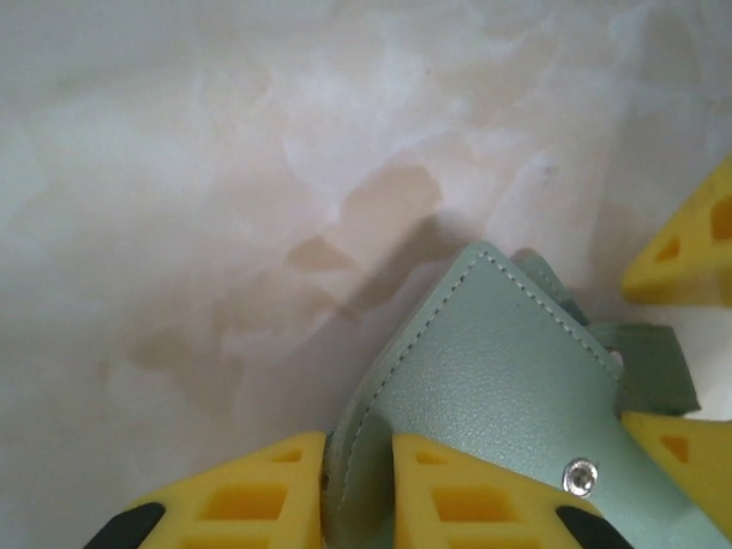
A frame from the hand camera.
### Where in the image do you see the card holder, and how far from the camera (in cm)?
<496, 388>, 10 cm

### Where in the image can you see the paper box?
No paper box in view

